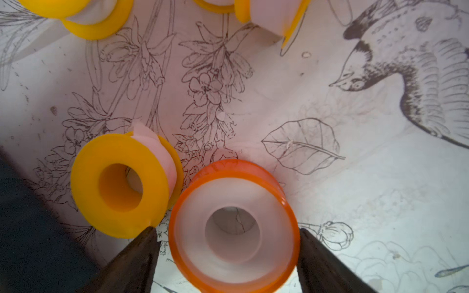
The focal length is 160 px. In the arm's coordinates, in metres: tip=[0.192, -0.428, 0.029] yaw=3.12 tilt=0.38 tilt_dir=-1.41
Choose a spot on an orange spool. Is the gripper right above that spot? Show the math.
Orange spool: at (232, 228)
Going straight down, the gripper lands at: (228, 220)
Offset right in the picture ≈ 0.002 m
Offset up in the picture ≈ -0.005 m
Picture right, in the arm's axes = (cos(yaw), sin(yaw)) = (cos(3.12), sin(3.12)) = (-1.000, 0.022)
Picture up, in the arm's axes = (-sin(yaw), cos(yaw)) = (-0.022, -1.000)
Move = offset right × picture right + offset up × picture up = 0.002 × (-1.000, 0.022) + (-0.005) × (-0.022, -1.000) = (-0.002, 0.005) m
Goal = tip + move = (0.192, -0.428) + (-0.002, 0.005) = (0.190, -0.423) m
Length of the move = √((-0.002)² + 0.005²) = 0.005 m
Lined up (within 0.02 m)? 0.005 < 0.02, so yes
